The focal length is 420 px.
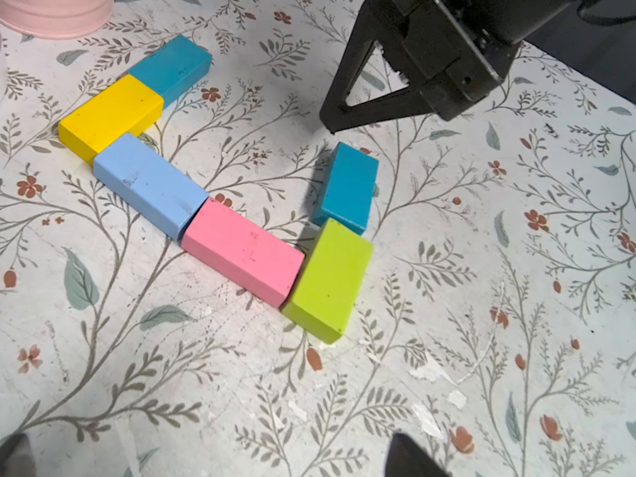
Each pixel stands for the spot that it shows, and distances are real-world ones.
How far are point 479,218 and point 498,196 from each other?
3.4 centimetres

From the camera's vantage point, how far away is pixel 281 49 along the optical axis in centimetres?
34.9

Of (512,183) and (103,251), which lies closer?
(103,251)

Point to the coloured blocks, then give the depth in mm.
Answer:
(242,254), 218 mm

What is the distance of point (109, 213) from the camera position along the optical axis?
0.210 m

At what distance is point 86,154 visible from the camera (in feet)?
0.696

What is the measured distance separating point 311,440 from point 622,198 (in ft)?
1.153

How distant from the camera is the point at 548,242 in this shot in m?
0.353

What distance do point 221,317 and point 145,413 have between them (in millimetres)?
56

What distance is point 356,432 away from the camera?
216 mm

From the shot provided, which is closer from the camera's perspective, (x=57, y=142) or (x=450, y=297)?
(x=57, y=142)

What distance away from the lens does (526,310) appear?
1.011 feet

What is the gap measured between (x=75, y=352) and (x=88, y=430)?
0.103 ft

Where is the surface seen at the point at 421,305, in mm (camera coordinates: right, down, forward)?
(55, 36, 274)

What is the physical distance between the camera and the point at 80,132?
0.209 metres

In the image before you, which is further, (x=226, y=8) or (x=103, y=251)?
(x=226, y=8)

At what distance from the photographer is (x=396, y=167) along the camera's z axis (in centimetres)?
32.9

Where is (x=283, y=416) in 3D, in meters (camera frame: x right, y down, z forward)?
(-0.018, 0.077, 0.203)
